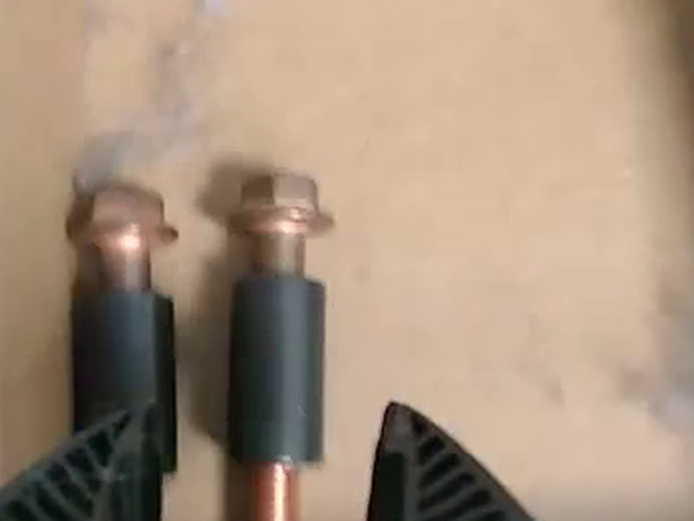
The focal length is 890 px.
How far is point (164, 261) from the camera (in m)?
0.192
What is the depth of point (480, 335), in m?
0.183
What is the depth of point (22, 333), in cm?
16.0
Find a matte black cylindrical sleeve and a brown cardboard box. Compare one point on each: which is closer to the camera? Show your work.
Matte black cylindrical sleeve: pixel (279, 311), depth ~ 17.4 cm
Brown cardboard box: pixel (535, 18), depth ~ 19.8 cm
Compare the depths: 17.4 < 19.8
Answer: matte black cylindrical sleeve
